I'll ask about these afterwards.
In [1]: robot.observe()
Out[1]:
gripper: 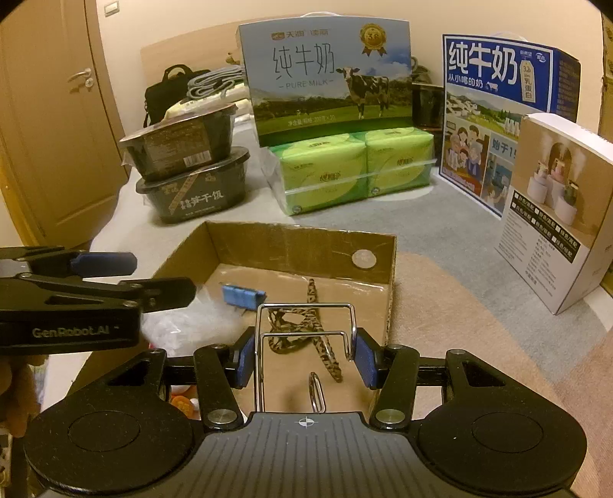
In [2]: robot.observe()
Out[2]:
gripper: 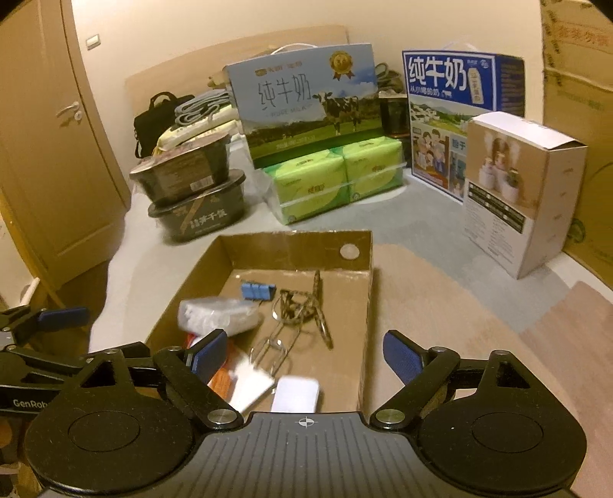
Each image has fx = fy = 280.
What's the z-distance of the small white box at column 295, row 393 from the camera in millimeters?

238mm

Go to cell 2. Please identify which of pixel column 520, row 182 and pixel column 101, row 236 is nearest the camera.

pixel column 520, row 182

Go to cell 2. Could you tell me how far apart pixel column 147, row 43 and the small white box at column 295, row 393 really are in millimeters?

1694mm

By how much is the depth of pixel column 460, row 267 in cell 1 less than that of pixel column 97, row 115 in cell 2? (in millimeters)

798mm

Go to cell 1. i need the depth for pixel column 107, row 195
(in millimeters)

1378mm

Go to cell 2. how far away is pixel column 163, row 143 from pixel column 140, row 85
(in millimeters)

562mm

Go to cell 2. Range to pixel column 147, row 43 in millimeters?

994mm

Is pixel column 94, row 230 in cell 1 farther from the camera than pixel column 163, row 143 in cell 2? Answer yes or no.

yes

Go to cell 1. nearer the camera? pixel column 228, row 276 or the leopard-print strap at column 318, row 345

the leopard-print strap at column 318, row 345

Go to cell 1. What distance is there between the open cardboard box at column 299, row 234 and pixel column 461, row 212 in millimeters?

269mm

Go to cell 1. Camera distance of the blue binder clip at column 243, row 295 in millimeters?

278mm

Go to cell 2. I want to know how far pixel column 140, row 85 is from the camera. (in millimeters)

1086mm

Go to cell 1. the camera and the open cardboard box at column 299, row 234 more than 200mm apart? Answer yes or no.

yes

